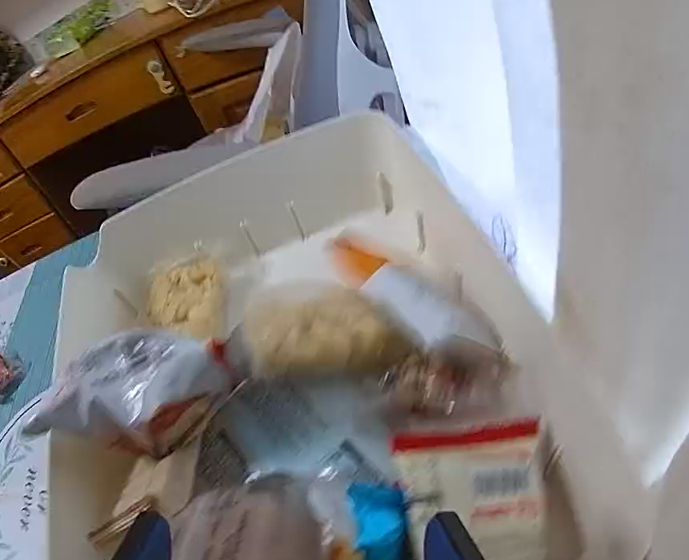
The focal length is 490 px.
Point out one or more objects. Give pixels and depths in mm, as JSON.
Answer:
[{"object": "white packet", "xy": [134, 386], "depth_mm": 198}, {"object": "orange packet", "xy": [360, 262], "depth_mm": 307}, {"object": "bin", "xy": [280, 160], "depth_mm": 349}]

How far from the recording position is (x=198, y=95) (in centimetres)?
104.7

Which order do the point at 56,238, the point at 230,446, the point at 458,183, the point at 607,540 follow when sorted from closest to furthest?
the point at 607,540
the point at 230,446
the point at 458,183
the point at 56,238

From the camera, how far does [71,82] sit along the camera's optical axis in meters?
0.97

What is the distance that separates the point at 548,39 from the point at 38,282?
546 millimetres

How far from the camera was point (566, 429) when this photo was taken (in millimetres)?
194

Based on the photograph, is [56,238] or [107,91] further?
[56,238]

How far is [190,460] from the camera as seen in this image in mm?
222

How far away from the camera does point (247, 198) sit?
0.36 m

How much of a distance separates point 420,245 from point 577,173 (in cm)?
22.5

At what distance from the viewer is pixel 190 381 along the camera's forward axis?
196 millimetres

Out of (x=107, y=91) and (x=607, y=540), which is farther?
(x=107, y=91)

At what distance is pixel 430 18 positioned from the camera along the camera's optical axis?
0.29 m

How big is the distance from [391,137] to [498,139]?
0.259ft

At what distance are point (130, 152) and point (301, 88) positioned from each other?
124.7 cm

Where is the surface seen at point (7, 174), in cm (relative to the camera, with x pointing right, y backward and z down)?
(-89.0, -109.2, -34.2)

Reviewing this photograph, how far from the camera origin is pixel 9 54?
4.085 ft

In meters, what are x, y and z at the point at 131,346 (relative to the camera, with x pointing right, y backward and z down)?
(-0.096, -0.206, 0.028)
